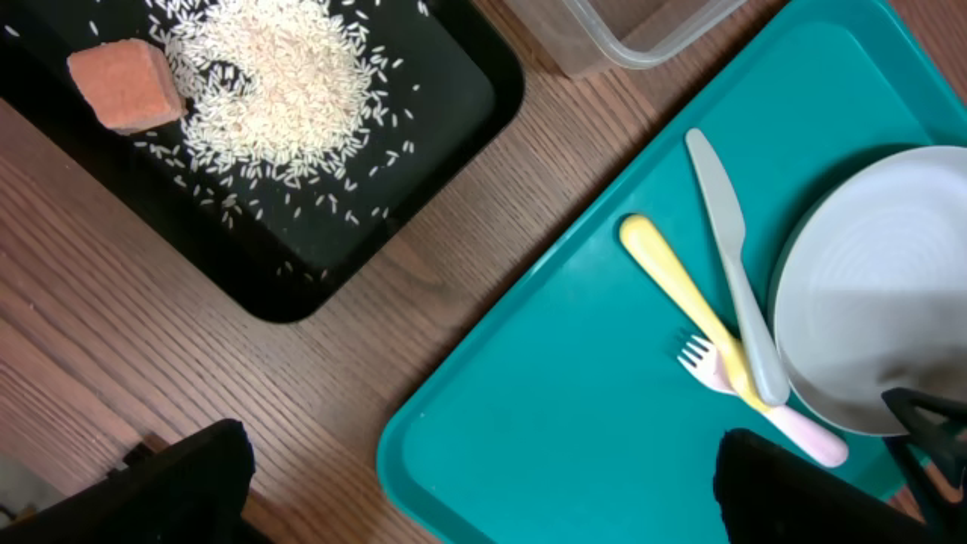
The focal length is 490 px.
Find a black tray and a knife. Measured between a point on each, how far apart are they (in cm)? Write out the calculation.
Black tray: at (280, 262), depth ≈ 28.3 cm
Knife: at (719, 197), depth ≈ 29.6 cm
Offset across the image ≈ 26.3 cm
Depth offset = 29.6 − 28.3 = 1.3 cm
Total distance = √(offset across the image² + depth offset²) = √(26.3² + 1.3²) = 26.3 cm
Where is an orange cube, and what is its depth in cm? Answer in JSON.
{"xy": [118, 70], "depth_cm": 23.3}
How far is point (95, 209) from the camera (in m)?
0.269
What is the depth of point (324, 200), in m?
0.278
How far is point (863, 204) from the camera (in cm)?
30.4
